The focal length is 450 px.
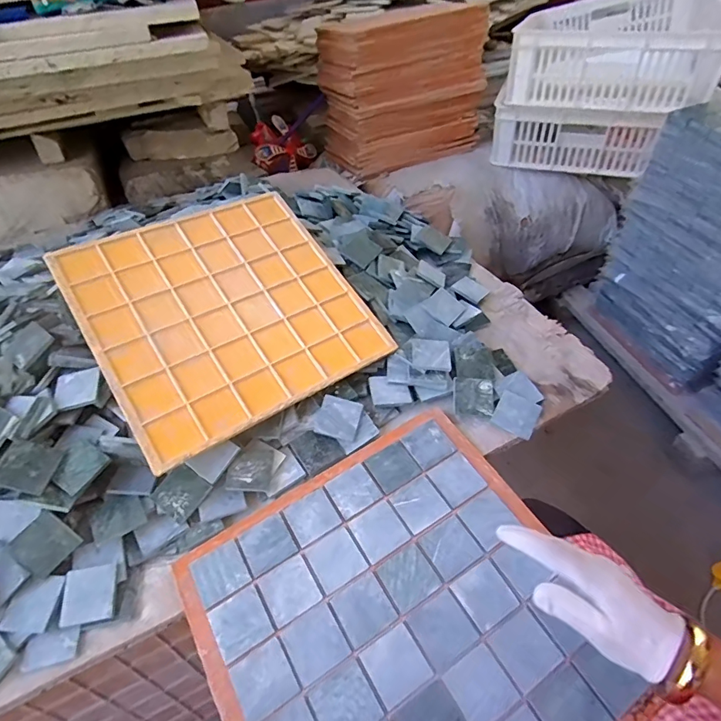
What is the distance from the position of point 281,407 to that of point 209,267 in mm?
222

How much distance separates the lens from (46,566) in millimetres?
446

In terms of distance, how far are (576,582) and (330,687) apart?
0.228m

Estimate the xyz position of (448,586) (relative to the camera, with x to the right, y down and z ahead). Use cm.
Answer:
(8.4, 21.7, 43.2)

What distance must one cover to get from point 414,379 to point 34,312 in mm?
505

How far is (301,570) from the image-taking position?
0.449m

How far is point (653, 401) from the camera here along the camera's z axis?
108.5 centimetres

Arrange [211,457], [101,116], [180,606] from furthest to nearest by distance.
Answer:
[101,116] > [211,457] > [180,606]

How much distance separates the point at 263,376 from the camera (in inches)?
21.27

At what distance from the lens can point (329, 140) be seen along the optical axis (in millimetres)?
1269

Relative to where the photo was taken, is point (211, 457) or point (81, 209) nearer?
point (211, 457)

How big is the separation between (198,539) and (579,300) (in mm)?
1224

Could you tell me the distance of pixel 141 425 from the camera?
48.4cm

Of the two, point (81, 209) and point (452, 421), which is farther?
point (81, 209)

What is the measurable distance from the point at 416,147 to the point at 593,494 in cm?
94.5

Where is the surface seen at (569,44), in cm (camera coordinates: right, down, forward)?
(46.1, -69.7, 99.2)

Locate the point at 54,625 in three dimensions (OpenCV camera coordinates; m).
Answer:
(-0.294, 0.255, 0.432)

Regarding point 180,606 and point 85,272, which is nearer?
point 180,606

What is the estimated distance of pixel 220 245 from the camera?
0.618 metres

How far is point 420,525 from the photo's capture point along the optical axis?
0.468m

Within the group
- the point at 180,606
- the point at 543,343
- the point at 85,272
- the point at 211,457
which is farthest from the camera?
the point at 543,343

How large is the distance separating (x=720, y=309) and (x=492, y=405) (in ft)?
2.179

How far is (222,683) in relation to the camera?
1.303ft
